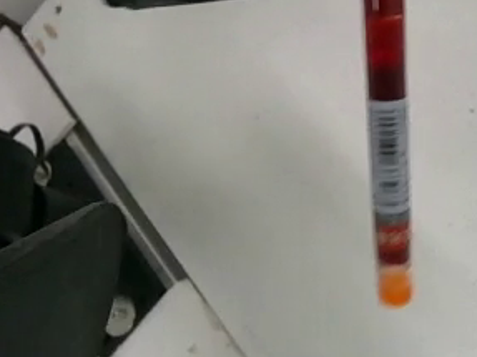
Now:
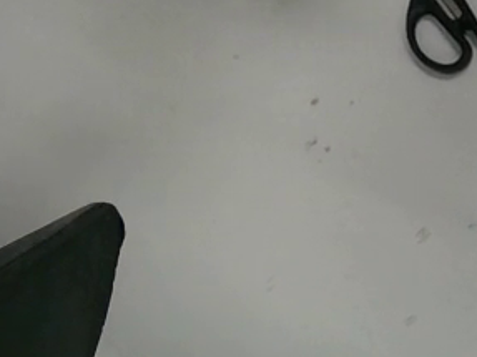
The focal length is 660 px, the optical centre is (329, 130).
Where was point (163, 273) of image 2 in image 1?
[344, 313]
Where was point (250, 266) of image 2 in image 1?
[437, 341]
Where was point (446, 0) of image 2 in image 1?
out of view
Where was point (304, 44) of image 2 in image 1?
out of view
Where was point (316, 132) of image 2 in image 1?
out of view
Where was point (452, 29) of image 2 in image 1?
out of view
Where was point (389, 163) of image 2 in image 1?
out of view
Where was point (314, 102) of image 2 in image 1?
out of view
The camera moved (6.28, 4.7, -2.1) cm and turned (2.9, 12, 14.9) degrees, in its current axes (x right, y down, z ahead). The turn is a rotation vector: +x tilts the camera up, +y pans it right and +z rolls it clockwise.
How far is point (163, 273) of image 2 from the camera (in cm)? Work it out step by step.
Same point in image 1: (344, 313)
Lens distortion: small
Without the rotation = (344, 313) rotated by (-2.9, -12, -14.9) degrees = (258, 359)
Parallax in x = 258 - 163 = 95 px
Pixels from centre = 258 - 329 = -71 px
Depth = (focal length · move right - pixels from centre · move ahead) / parallax = (660 · 6.28 - (-71) · (-2.1)) / 95 = (4144.8 - 149.1) / 95 = 3995.7 / 95 = 42.1 cm
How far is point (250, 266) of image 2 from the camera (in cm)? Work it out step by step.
Same point in image 1: (437, 341)
Lens distortion: small
Without the rotation = (437, 341) rotated by (-2.9, -12, -14.9) degrees = (355, 356)
Parallax in x = 355 - 250 = 105 px
Pixels from centre = 355 - 329 = 26 px
Depth = (focal length · move right - pixels from centre · move ahead) / parallax = (660 · 6.28 - 26 · (-2.1)) / 105 = (4144.8 - (-54.6)) / 105 = 4199.4 / 105 = 40.0 cm
